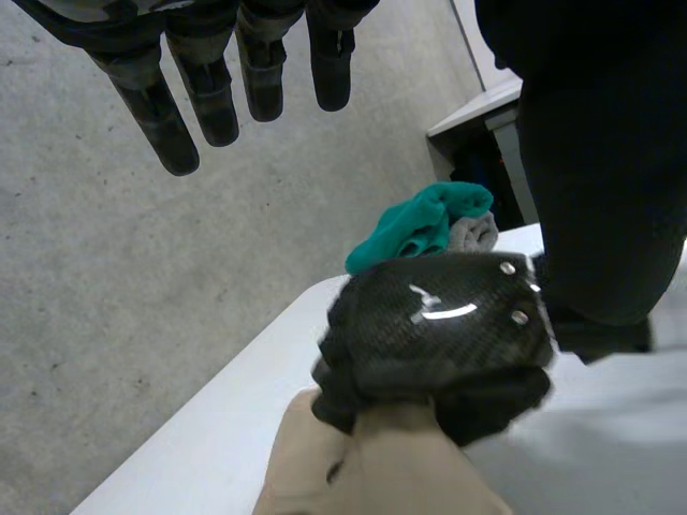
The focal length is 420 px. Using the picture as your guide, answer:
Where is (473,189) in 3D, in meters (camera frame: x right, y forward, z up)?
(0.191, 0.621, 0.106)

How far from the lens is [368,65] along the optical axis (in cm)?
145.1

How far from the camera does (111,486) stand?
0.55 metres

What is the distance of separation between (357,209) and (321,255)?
234 millimetres

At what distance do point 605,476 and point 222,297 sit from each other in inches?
26.04

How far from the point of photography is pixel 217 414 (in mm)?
592

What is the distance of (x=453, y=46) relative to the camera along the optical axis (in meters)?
2.27

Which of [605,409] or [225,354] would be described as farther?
[225,354]

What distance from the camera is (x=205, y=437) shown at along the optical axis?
21.50 inches

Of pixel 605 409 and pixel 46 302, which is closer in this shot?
pixel 605 409

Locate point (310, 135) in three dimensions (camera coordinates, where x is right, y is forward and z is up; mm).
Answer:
(-89, 1109, 331)

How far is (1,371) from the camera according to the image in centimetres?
51.7

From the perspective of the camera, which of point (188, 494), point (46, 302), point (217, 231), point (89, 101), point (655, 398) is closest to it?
point (655, 398)

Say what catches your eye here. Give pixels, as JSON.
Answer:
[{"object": "cloth", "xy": [364, 472]}]

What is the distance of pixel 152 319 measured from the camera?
0.68 m

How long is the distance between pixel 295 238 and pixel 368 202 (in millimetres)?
360

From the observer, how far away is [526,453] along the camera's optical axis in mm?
306

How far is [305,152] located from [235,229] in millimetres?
333
